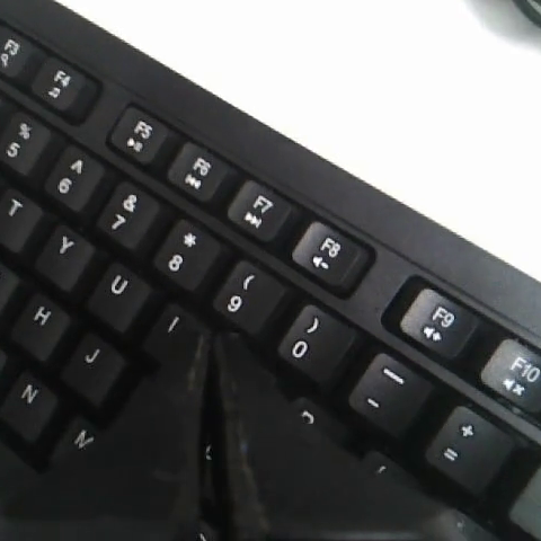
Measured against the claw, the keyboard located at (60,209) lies left.
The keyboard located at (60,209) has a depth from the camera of 6 inches.
